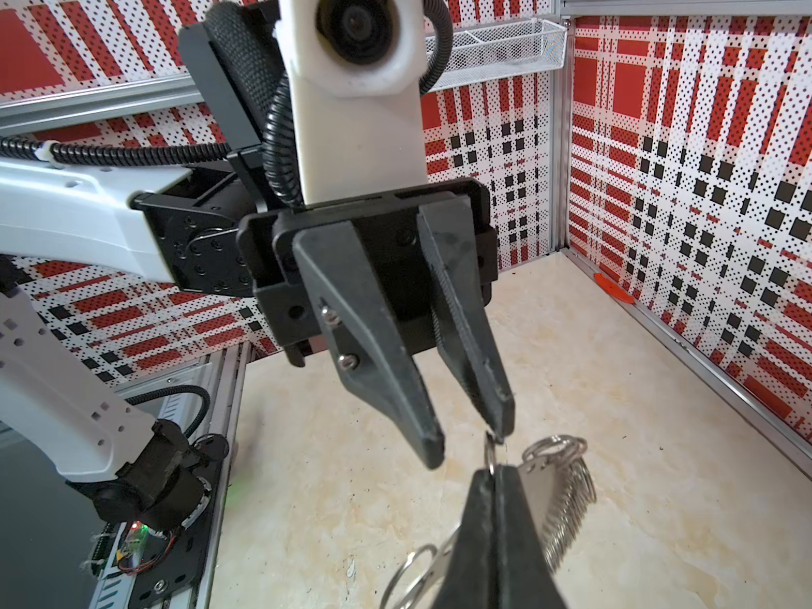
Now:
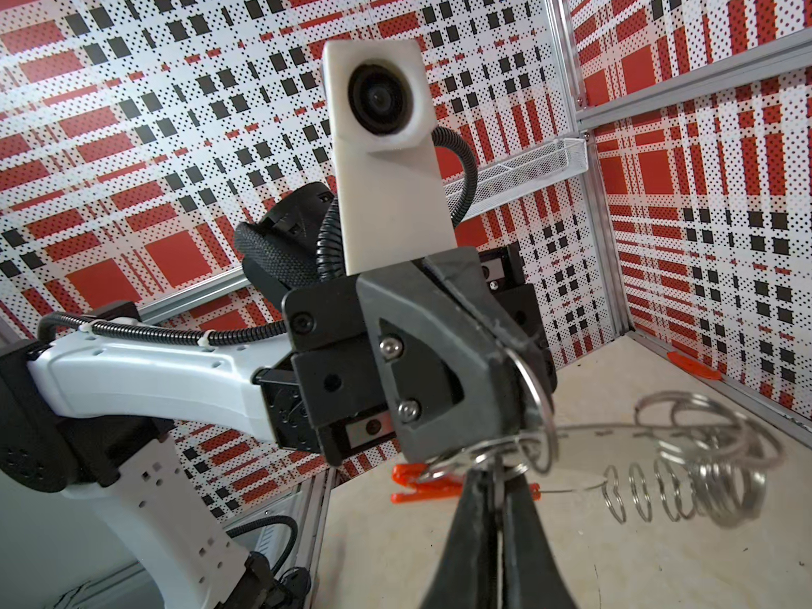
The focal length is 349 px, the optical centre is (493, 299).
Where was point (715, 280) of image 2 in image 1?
[653, 215]
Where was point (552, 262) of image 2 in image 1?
[505, 164]
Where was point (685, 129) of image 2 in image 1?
[670, 49]
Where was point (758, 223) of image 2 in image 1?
[707, 168]
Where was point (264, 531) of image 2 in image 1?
[169, 399]
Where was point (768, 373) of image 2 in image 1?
[672, 304]
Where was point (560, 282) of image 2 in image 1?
[509, 187]
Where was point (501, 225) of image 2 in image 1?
[457, 109]
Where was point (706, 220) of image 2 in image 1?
[662, 154]
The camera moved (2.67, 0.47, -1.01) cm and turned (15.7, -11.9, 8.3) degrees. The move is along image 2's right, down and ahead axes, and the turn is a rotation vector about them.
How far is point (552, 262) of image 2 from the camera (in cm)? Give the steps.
Match in image 1: (505, 164)
Lens distortion: small, but non-square pixels can throw off triangulation
Depth by eye ~ 79.5 cm
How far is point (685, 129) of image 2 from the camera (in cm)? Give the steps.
Match in image 1: (670, 49)
Lens distortion: small, but non-square pixels can throw off triangulation
Depth by eye ~ 51.7 cm
